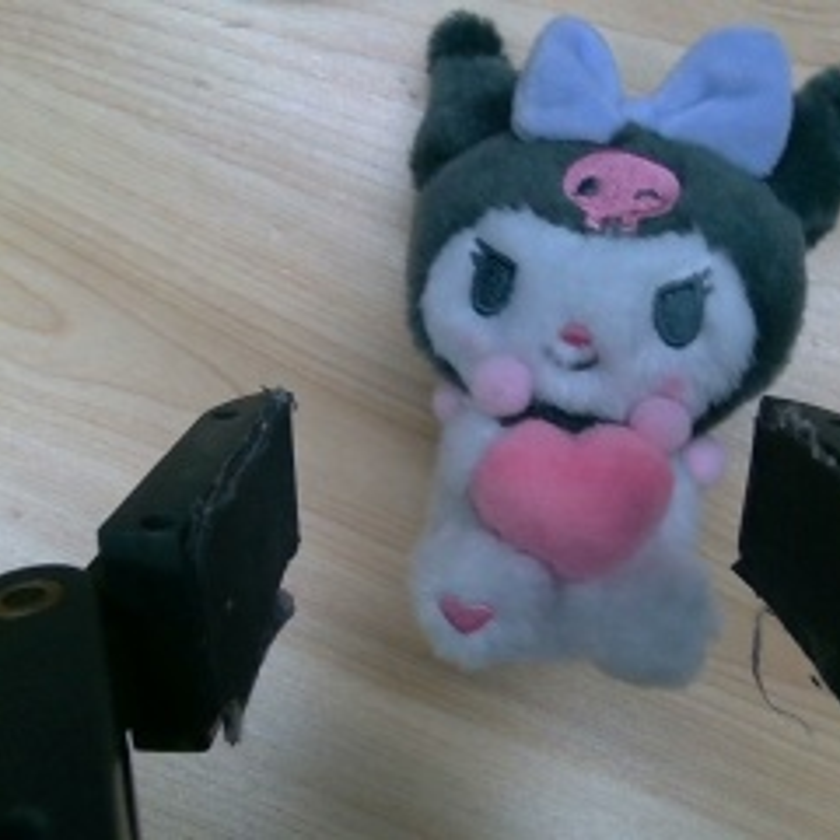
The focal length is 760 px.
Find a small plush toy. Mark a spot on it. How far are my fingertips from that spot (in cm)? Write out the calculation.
Where the fingertips would meet: pixel (516, 478), depth ≈ 11.2 cm
Small plush toy: pixel (624, 215), depth ≈ 12.2 cm
Forward = object depth - fingertip depth = 12.2 - 11.2 = 1.0 cm
Right of the fingertips ≈ 1.8 cm
Down from the fingertips ≈ -4.1 cm
Straight-line distance = sqrt(forward^2 + right^2 + down^2) = sqrt(1.0^2 + 1.8^2 + (-4.1)^2) = 4.6 cm
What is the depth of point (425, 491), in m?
0.16
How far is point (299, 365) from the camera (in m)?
0.16
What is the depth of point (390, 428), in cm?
16.5
